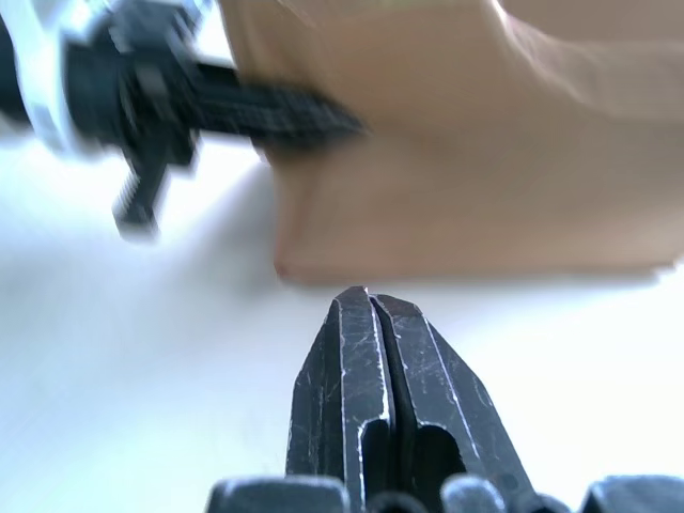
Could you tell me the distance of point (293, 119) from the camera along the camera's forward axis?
161mm

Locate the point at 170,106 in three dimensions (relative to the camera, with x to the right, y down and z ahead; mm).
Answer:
(-66, -60, 167)

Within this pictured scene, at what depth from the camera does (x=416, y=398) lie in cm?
6.1

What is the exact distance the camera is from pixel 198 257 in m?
0.207

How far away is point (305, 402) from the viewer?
0.064 metres

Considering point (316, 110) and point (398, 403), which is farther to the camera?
point (316, 110)

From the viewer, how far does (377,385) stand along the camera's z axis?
62 mm

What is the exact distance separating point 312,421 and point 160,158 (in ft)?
0.488

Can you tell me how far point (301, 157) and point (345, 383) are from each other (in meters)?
0.139

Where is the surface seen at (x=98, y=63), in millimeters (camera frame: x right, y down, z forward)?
(-89, -72, 156)

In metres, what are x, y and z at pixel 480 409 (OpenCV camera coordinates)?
(0.021, 0.022, 0.061)

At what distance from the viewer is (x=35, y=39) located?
0.151 meters

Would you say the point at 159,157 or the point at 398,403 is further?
the point at 159,157

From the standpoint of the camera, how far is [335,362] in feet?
0.218

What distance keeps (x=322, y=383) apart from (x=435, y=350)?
19 mm

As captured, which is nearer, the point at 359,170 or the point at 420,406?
the point at 420,406

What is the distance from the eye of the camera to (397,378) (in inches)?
2.56

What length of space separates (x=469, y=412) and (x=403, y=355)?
1.3 centimetres

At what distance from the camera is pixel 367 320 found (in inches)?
2.94

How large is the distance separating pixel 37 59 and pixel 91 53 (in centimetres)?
1.8
